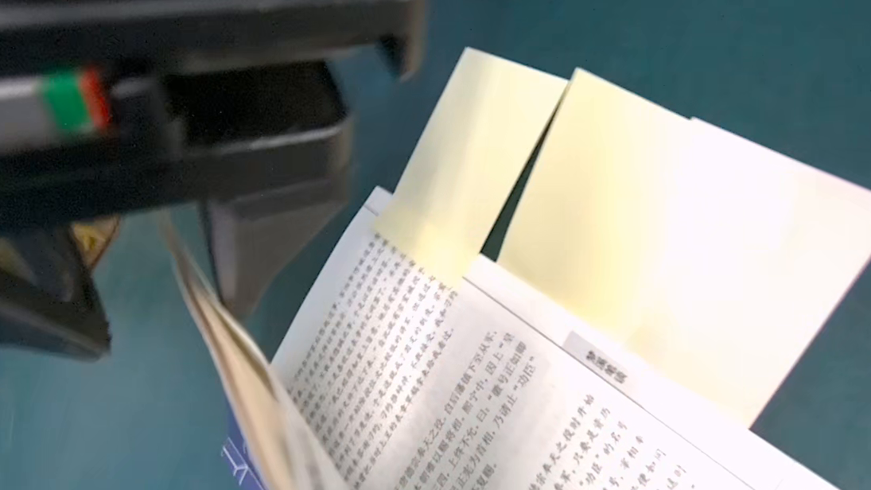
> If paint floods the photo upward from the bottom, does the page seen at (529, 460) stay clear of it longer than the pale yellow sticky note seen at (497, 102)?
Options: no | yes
no
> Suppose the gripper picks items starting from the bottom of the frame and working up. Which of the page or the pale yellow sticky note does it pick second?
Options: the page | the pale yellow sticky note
the pale yellow sticky note
